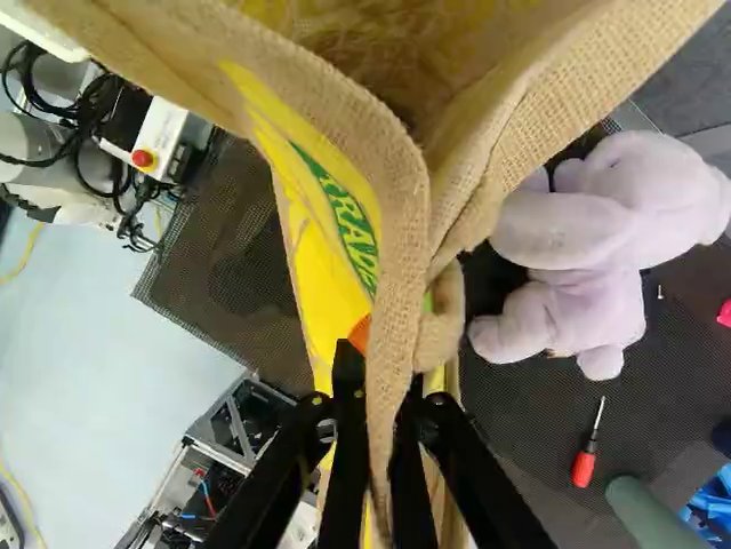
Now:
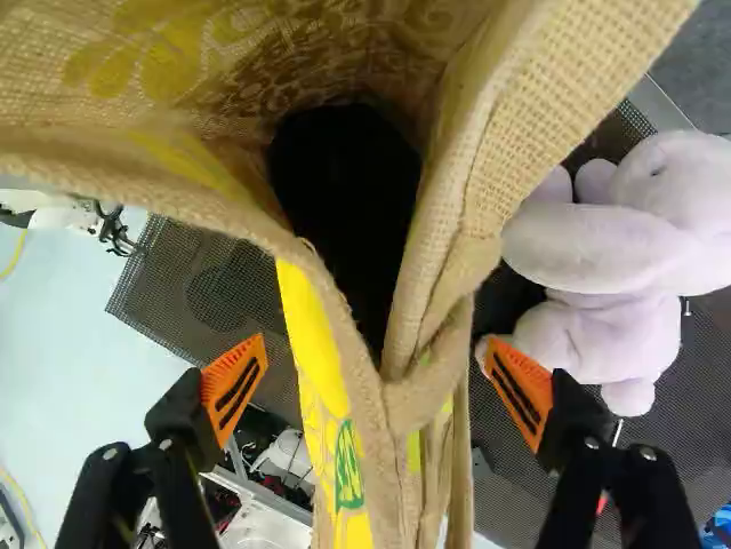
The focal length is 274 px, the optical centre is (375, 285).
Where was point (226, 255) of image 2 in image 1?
[244, 245]
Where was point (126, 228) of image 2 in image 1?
[141, 225]
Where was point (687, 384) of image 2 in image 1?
[662, 363]
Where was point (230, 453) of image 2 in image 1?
[238, 438]
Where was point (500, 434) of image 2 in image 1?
[492, 409]
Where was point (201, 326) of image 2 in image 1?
[219, 309]
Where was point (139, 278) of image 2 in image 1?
[164, 265]
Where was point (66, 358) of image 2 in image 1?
[72, 355]
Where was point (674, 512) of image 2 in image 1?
on the gripper
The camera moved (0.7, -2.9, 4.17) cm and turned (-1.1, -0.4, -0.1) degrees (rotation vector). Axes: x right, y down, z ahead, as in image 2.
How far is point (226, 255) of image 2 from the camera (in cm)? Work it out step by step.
Same point in image 1: (244, 245)
Lens distortion: small
With the camera's turn undone = (244, 245) rotated by (1.1, 0.4, 0.1) degrees = (246, 240)
Parallax in x = 246 - 226 = 20 px
Pixels from centre = 246 - 375 = -129 px
Depth = (focal length * move right - pixels from centre * move ahead) / parallax = (274 * 0.7 - (-129) * 4.17) / 20 = (191.8 - (-537.93)) / 20 = 729.73 / 20 = 36.5 cm
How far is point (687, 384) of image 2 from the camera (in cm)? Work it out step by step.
Same point in image 1: (662, 363)
Lens distortion: too large to triangulate
Depth ≈ 41.1 cm
